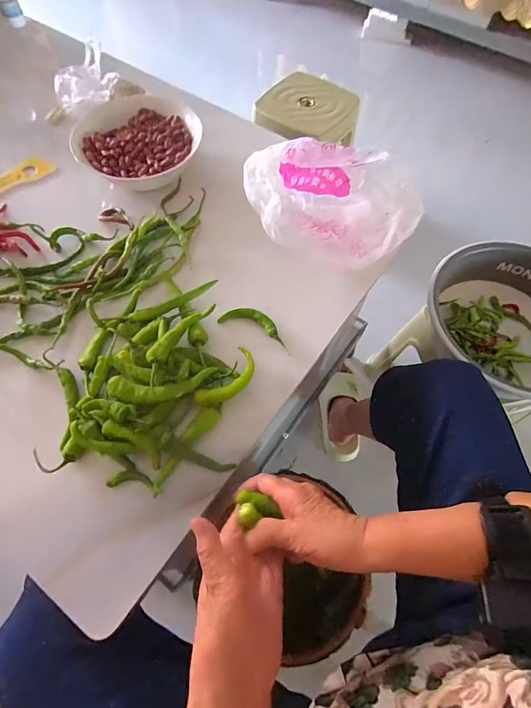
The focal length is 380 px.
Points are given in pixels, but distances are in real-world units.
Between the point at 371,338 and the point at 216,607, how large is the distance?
4.892 ft

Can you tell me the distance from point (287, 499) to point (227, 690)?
0.143 m

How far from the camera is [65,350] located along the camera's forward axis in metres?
0.495

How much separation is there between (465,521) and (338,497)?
0.348 meters

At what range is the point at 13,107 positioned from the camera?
2.929ft

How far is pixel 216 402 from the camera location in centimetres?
43.3

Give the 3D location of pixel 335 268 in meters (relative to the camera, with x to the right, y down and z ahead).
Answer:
(0.096, -0.118, 0.525)

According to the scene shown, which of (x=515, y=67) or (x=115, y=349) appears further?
(x=515, y=67)

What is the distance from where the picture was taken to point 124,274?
52.5 cm

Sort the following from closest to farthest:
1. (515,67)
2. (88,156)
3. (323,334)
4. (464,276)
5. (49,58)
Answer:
1. (323,334)
2. (88,156)
3. (464,276)
4. (49,58)
5. (515,67)

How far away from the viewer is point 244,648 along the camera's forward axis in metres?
0.262

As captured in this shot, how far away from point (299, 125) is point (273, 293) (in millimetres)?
846

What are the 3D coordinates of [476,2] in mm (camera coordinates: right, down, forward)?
(862, -1434, 1553)

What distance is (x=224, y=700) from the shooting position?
0.800 feet

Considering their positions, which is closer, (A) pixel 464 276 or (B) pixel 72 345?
(B) pixel 72 345

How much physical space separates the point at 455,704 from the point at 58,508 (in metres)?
0.365

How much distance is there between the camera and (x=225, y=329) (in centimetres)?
49.5

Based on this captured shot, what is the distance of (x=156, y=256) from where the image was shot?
1.781 ft

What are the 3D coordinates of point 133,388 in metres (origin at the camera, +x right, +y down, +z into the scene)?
(-0.145, 0.038, 0.420)

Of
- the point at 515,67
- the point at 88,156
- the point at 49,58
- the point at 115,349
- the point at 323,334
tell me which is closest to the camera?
the point at 115,349

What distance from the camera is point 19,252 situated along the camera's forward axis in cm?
55.2

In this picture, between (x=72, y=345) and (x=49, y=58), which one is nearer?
(x=72, y=345)

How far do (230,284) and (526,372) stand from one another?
0.573m
